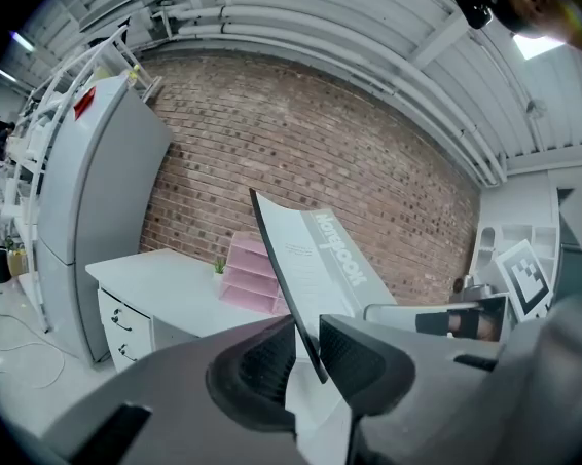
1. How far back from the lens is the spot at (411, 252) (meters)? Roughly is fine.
It's 1.11 meters away.
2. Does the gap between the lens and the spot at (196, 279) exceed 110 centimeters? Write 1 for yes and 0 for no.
0
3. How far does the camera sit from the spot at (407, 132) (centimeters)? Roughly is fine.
About 108 centimeters.
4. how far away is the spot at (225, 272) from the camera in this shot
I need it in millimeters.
Approximately 571 millimeters.
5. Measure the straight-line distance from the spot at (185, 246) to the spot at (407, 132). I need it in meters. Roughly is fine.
~2.04 meters
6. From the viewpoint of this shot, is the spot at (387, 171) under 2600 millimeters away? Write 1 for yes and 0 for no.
1
